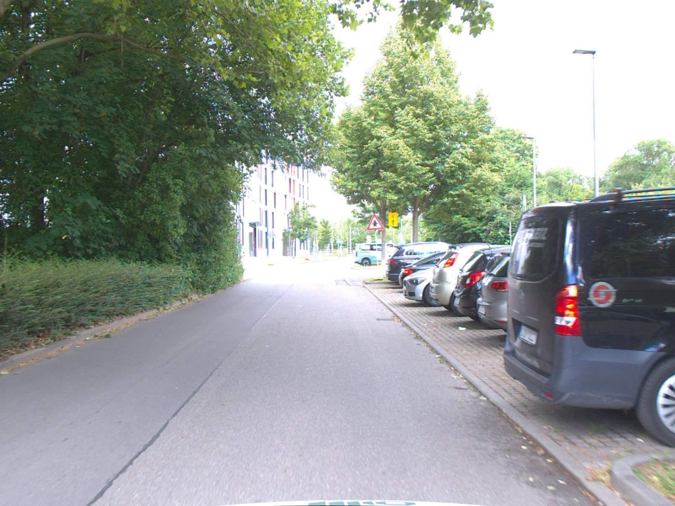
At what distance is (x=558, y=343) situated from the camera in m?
5.38

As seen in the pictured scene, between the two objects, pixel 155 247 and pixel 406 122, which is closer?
pixel 155 247

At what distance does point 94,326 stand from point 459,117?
70.5 feet

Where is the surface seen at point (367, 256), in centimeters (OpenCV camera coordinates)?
(258, 24, 5842)

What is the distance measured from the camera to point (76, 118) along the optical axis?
45.7ft

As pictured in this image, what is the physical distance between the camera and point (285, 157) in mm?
18658

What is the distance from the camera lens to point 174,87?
1834 cm

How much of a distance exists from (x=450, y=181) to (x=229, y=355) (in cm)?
2166

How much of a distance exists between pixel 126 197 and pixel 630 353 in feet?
47.0

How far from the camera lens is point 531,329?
20.4ft

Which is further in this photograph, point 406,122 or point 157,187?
point 406,122

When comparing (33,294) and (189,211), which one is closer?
(33,294)

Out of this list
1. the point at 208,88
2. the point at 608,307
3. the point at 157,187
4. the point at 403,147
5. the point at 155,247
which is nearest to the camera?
the point at 608,307

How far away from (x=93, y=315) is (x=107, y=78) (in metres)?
5.50

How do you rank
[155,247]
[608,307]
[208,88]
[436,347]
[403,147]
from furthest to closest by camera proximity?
[403,147], [155,247], [208,88], [436,347], [608,307]

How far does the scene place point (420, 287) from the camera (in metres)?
17.8

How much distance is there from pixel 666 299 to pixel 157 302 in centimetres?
1259

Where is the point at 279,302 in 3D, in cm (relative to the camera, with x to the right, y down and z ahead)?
(-165, 134, 1923)

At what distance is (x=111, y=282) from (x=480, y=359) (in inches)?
276

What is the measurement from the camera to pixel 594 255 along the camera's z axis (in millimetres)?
5242

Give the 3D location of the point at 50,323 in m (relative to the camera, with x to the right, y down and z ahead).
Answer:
(-4.31, 1.01, 10.18)

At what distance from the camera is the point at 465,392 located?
7.40 meters

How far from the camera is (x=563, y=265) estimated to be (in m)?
5.39
